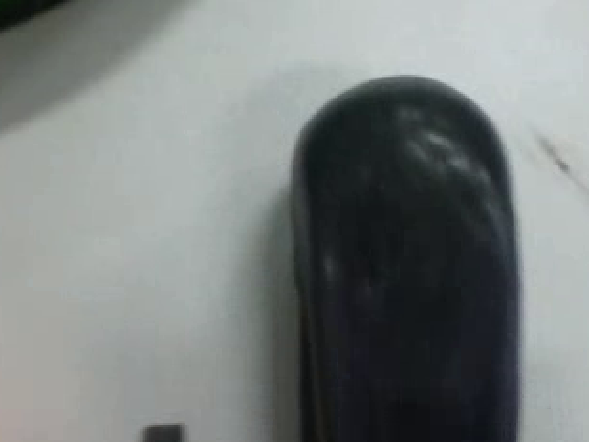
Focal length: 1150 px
Not the pixel distance, the real one: how far is point (x=226, y=421) from point (x=412, y=226)?

I get 5.7 centimeters.

Looking at this photo, what's the depth of point (x=368, y=234)?

Roughly 20.5 centimeters.

Estimate the distance from the camera to point (x=446, y=406).

Its depth is about 20.0 centimeters.

If I drew a straight line from point (x=134, y=178) to point (x=446, y=406), how long would it be?

It comes to 8.1 centimeters.

